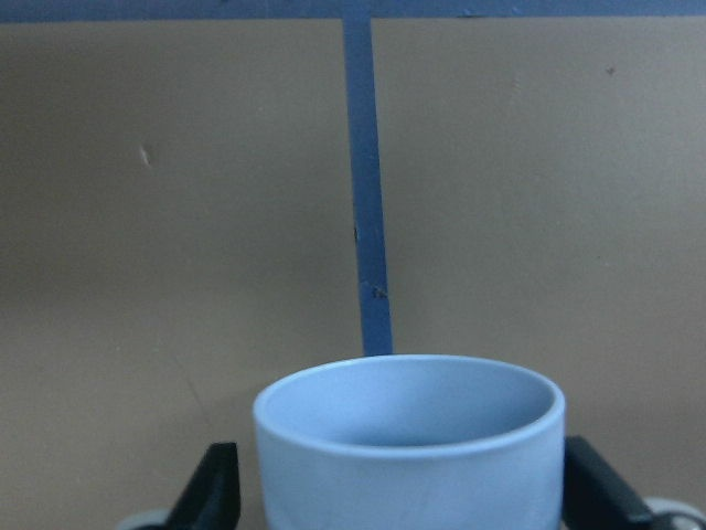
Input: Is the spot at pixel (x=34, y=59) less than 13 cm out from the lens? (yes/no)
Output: no
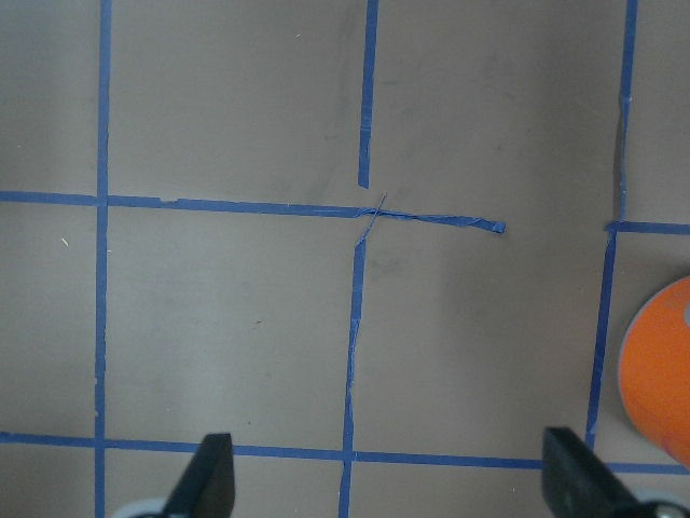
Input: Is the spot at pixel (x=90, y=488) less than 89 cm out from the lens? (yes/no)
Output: yes
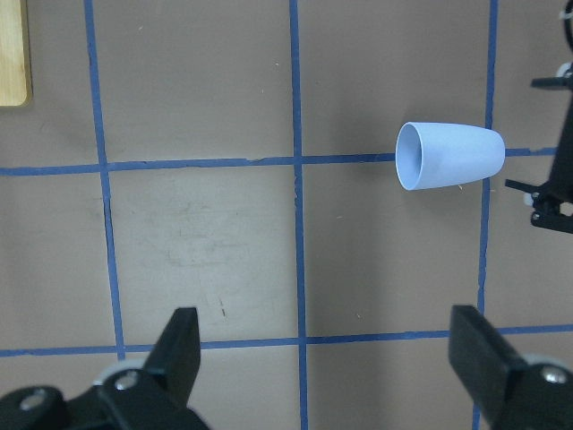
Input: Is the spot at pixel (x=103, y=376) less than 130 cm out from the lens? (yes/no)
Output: yes
